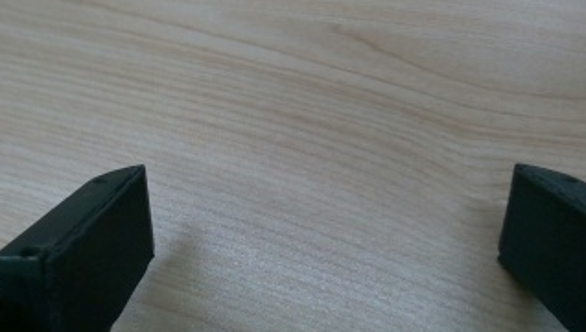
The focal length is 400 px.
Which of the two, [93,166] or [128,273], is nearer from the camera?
[128,273]

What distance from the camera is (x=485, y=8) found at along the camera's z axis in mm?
135

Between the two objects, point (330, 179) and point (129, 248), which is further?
point (330, 179)

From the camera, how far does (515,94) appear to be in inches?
4.67

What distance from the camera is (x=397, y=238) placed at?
0.102m

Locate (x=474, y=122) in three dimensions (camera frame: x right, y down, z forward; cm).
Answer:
(5.3, -1.3, 11.6)

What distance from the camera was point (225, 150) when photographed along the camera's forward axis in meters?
0.117

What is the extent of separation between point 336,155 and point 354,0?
6.3 centimetres

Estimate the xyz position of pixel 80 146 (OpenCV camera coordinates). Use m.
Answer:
(-0.064, -0.006, 0.120)

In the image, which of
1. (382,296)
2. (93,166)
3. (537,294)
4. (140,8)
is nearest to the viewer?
(537,294)

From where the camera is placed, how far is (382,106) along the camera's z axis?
120mm

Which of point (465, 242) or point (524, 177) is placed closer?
point (524, 177)

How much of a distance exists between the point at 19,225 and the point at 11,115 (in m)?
0.040

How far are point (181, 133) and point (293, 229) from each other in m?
0.045

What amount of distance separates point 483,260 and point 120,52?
0.129 m

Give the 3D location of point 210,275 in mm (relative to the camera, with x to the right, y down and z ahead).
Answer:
(-21, 27, 101)

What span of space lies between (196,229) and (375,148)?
54 mm

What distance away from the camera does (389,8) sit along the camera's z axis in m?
0.138

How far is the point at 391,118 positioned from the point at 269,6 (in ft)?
0.203

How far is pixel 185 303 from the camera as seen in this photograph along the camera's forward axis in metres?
0.098

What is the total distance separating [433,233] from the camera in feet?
0.335

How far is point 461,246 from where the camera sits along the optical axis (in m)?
0.100

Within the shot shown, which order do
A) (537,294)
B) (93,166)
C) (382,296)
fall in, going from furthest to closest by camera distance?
(93,166), (382,296), (537,294)
